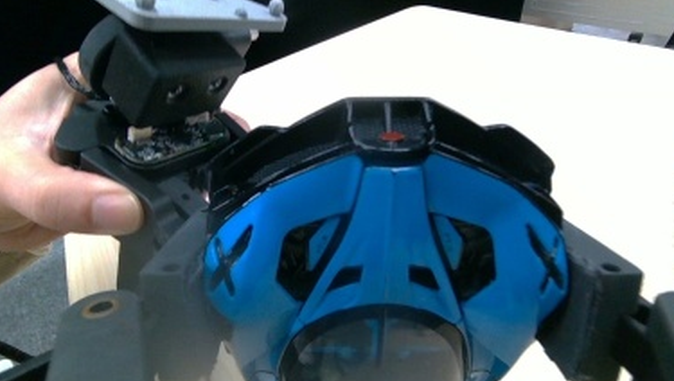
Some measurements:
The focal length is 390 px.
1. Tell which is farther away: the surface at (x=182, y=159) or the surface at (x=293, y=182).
surface at (x=182, y=159)
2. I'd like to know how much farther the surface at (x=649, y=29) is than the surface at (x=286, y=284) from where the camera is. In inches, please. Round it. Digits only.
50
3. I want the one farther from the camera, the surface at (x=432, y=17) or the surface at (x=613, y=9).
surface at (x=613, y=9)
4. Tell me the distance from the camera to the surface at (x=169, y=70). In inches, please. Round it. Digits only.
5
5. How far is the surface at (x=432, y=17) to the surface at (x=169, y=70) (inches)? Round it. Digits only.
23
